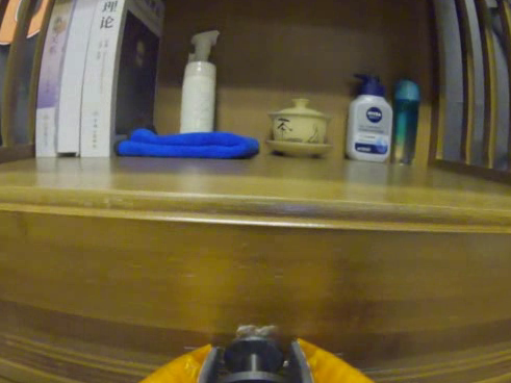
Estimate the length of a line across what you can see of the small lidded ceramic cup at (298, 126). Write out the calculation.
Actual span ≈ 7.2 cm
Edges: (269, 125), (328, 129)
Span in the image = √((328 − 269)² + (129 − 125)²) = 59 px
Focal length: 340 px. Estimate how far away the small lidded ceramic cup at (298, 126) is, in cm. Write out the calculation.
Depth = focal length × actual span / span in the image = 340 × 7.2 / 59 = 41.5 cm
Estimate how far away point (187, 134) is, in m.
0.34
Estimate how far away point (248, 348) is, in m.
0.13
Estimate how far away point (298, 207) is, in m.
0.13
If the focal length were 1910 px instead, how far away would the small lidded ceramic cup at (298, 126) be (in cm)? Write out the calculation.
Depth = focal length × actual span / span in the image = 1910 × 7.2 / 59 = 233.1 cm
